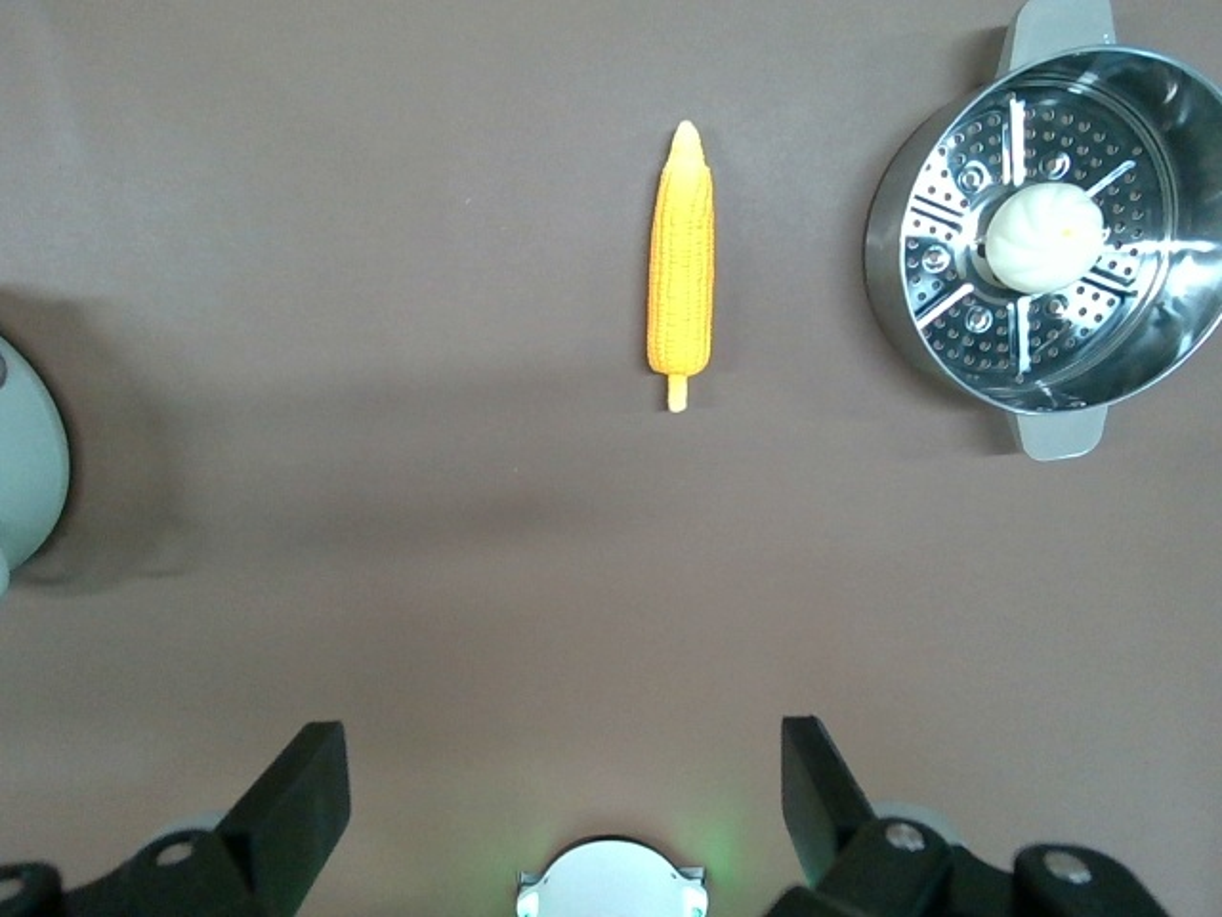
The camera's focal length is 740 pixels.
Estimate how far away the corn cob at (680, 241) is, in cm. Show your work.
Real size ≈ 20.8 cm
Opposite edges: (680, 125), (680, 409)
Size in pixels = 409 − 125 = 284 px
Depth = focal length × real size ÷ size in pixels = 740 × 20.8 ÷ 284 = 54.2 cm
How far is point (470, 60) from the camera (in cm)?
53.3
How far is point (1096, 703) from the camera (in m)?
0.658
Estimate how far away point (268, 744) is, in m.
0.682
